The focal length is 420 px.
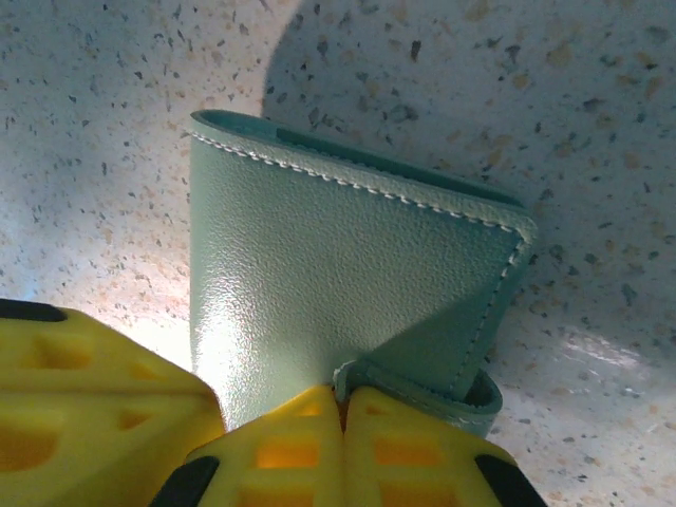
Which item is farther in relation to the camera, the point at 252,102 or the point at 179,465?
the point at 252,102

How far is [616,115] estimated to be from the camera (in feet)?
0.229

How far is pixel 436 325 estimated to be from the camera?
3.20 inches

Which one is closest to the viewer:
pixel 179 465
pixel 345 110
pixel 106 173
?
pixel 179 465

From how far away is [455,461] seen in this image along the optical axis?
0.200ft

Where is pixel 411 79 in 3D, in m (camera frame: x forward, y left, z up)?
(0.082, -0.014, 0.035)

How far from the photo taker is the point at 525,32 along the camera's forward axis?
7.1 centimetres

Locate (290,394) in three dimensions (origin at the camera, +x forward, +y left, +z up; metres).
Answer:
(0.103, 0.012, -0.034)

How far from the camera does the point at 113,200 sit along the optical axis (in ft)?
0.442

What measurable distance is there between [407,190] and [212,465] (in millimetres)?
54

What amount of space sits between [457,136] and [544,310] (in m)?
0.041

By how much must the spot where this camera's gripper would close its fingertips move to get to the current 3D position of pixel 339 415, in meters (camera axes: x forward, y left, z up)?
(-0.014, 0.001, 0.004)

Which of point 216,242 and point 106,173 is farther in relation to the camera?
point 106,173

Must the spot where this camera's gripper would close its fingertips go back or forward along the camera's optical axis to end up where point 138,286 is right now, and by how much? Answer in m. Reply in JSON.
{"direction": "forward", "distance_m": 0.053}

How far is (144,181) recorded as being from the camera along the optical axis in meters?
0.125

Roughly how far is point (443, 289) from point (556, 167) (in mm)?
31

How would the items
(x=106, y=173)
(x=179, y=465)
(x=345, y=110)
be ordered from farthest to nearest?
(x=106, y=173) → (x=345, y=110) → (x=179, y=465)

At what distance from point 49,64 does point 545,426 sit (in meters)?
0.171

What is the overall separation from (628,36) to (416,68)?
3.5 cm

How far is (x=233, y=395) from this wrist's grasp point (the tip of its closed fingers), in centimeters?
3.5

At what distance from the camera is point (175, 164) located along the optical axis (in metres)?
0.117

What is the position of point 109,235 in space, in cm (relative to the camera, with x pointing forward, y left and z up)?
(14.3, 8.0, 0.8)

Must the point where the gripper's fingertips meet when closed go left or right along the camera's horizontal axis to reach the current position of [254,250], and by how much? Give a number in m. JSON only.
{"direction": "left", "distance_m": 0.020}

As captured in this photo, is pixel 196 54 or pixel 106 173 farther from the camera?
pixel 106 173

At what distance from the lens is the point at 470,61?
0.250 feet

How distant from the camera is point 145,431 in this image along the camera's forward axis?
2.44 inches

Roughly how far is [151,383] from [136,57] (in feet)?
0.285
